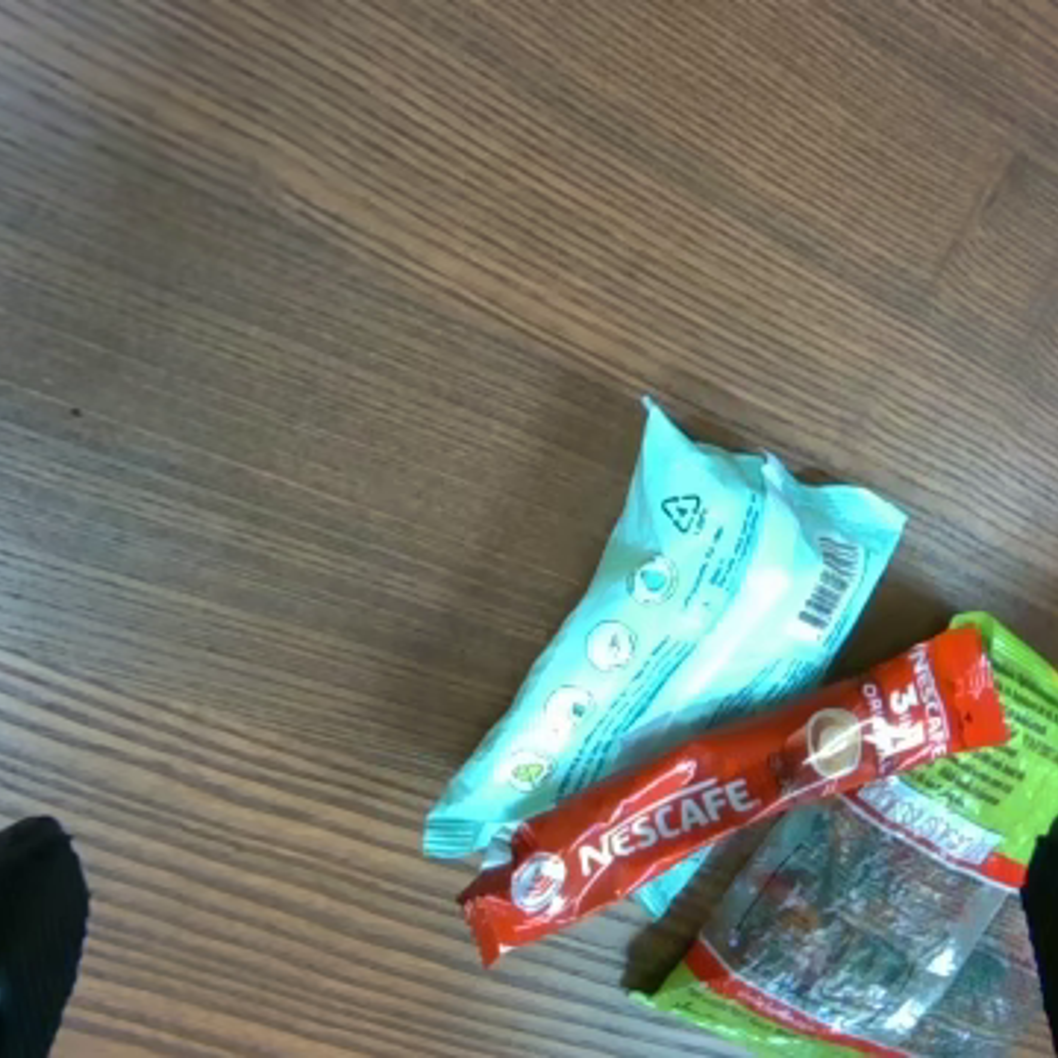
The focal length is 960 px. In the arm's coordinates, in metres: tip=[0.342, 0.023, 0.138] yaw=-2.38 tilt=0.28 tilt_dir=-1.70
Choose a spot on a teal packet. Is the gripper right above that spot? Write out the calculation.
Teal packet: at (680, 636)
Where the gripper would land: (422, 498)
Gap right in the picture ≈ 0.059 m
Gap up in the picture ≈ -0.028 m
Picture right, in the arm's axes = (cos(yaw), sin(yaw)) = (cos(-2.38), sin(-2.38)) = (-0.724, -0.690)
Picture up, in the arm's axes = (-sin(yaw), cos(yaw)) = (0.690, -0.724)
Move = gap right × picture right + gap up × picture up = 0.059 × (-0.724, -0.690) + (-0.028) × (0.690, -0.724) = (-0.062, -0.020) m
Goal = tip + move = (0.342, 0.023) + (-0.062, -0.020) = (0.280, 0.003) m
Length of the move = √((-0.062)² + (-0.020)²) = 0.065 m
Lined up (within 0.02 m)? 0.065 ≥ 0.02, so no
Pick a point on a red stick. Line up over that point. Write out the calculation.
Red stick: at (736, 792)
Where the gripper would land: (422, 498)
Gap right in the picture ≈ 0.074 m
Gap up in the picture ≈ -0.069 m
Picture right, in the arm's axes = (cos(yaw), sin(yaw)) = (cos(-2.38), sin(-2.38)) = (-0.724, -0.690)
Picture up, in the arm's axes = (-sin(yaw), cos(yaw)) = (0.690, -0.724)
Move = gap right × picture right + gap up × picture up = 0.074 × (-0.724, -0.690) + (-0.069) × (0.690, -0.724) = (-0.101, -0.001) m
Goal = tip + move = (0.342, 0.023) + (-0.101, -0.001) = (0.241, 0.022) m
Length of the move = √((-0.101)² + (-0.001)²) = 0.101 m
Lined up already (within 0.02 m)? 0.101 ≥ 0.02, so no
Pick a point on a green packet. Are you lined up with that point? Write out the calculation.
Green packet: at (944, 880)
Where the gripper would land: (422, 498)
Gap right in the picture ≈ 0.150 m
Gap up in the picture ≈ -0.118 m
Picture right, in the arm's axes = (cos(yaw), sin(yaw)) = (cos(-2.38), sin(-2.38)) = (-0.724, -0.690)
Picture up, in the arm's axes = (-sin(yaw), cos(yaw)) = (0.690, -0.724)
Move = gap right × picture right + gap up × picture up = 0.150 × (-0.724, -0.690) + (-0.118) × (0.690, -0.724) = (-0.190, -0.018) m
Goal = tip + move = (0.342, 0.023) + (-0.190, -0.018) = (0.152, 0.005) m
Length of the move = √((-0.190)² + (-0.018)²) = 0.191 m
Lined up (within 0.02 m)? 0.191 ≥ 0.02, so no
